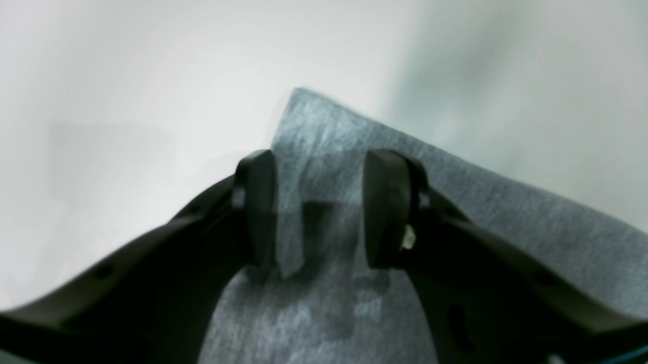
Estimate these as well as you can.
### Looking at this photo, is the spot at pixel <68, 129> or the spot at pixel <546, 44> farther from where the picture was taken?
The spot at pixel <546, 44>

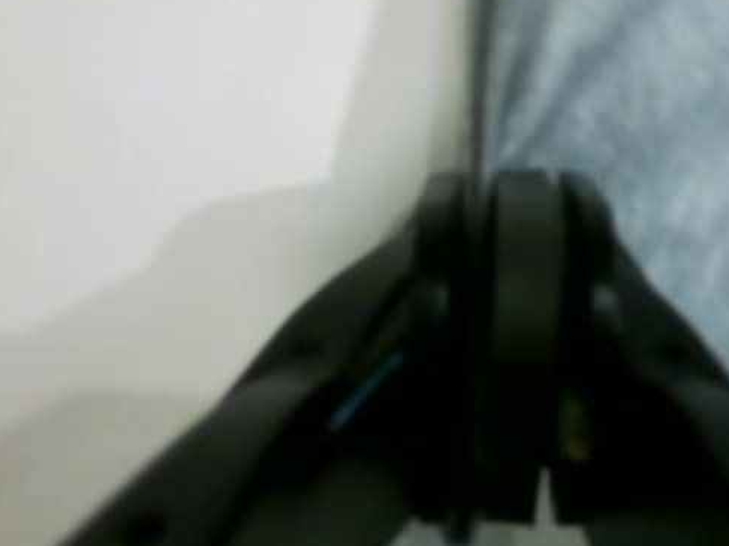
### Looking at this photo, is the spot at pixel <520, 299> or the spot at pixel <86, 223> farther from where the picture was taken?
The spot at pixel <86, 223>

